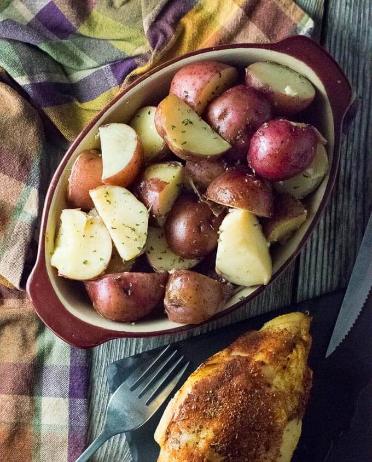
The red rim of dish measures 14.6 cm across.
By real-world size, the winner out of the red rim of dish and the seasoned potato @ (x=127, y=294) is the red rim of dish.
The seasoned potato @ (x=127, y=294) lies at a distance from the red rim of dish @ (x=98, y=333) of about 3.3 cm.
